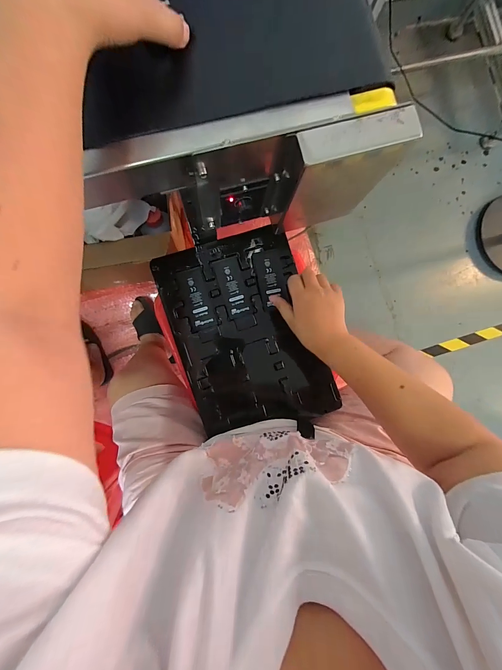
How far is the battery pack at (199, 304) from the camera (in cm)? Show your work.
Edges: (187, 270), (204, 330)
True span ≈ 10.2 cm
Span in the image = √((204 − 187)² + (330 − 270)²) = 62 px
Focal length ≈ 280 px
Distance = focal length × true span ÷ span in the image = 280 × 10.2 ÷ 62 = 46.1 cm
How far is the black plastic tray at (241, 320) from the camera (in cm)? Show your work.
Edges: (239, 234), (309, 438)
True span ≈ 35.8 cm
Span in the image = √((309 − 239)² + (438 − 234)²) = 216 px
Distance = focal length × true span ÷ span in the image = 280 × 35.8 ÷ 216 = 46.4 cm
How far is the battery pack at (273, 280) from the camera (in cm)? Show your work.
Edges: (256, 252), (270, 307)
True span ≈ 9.3 cm
Span in the image = √((270 − 256)² + (307 − 252)²) = 57 px
Distance = focal length × true span ÷ span in the image = 280 × 9.3 ÷ 57 = 45.7 cm
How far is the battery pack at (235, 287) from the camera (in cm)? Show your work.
Edges: (223, 259), (243, 315)
True span ≈ 9.9 cm
Span in the image = √((243 − 223)² + (315 − 259)²) = 59 px
Distance = focal length × true span ÷ span in the image = 280 × 9.9 ÷ 59 = 47.0 cm
